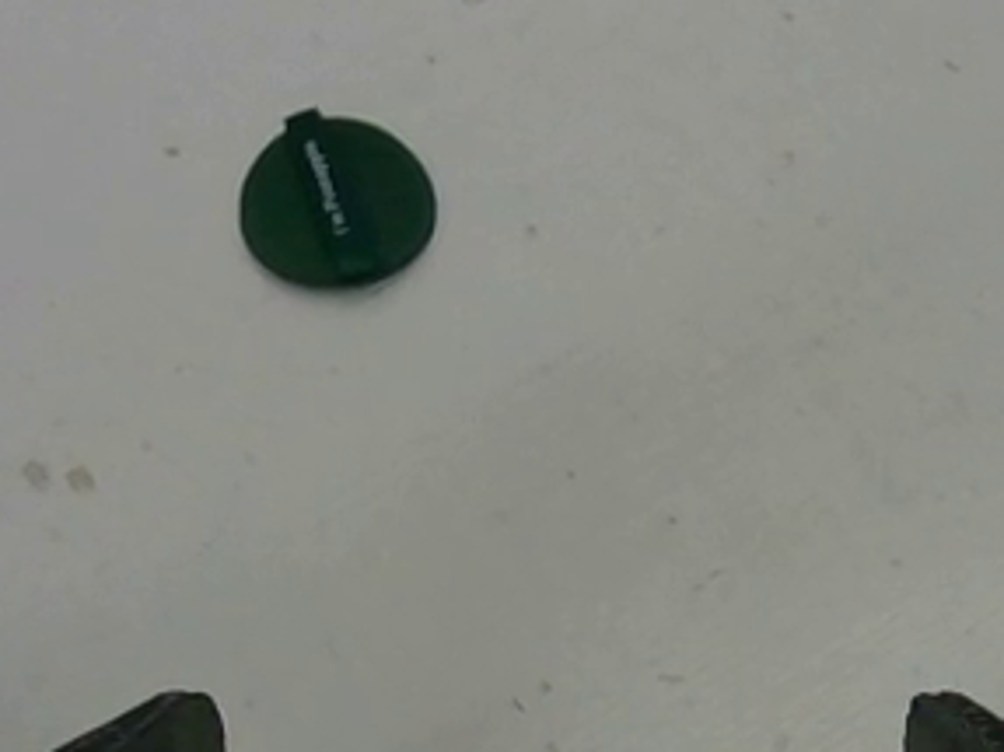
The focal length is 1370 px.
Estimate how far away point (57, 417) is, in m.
0.34
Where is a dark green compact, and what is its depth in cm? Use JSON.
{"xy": [341, 208], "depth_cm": 35.7}
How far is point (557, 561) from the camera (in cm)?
33.6
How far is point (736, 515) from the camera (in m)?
0.34
